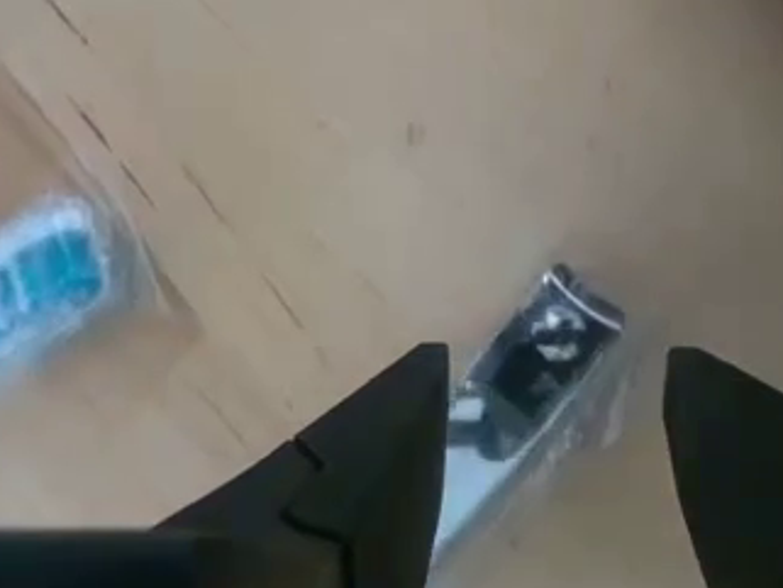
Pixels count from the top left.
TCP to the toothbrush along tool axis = 31 millimetres.
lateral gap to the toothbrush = 93 millimetres to the left.
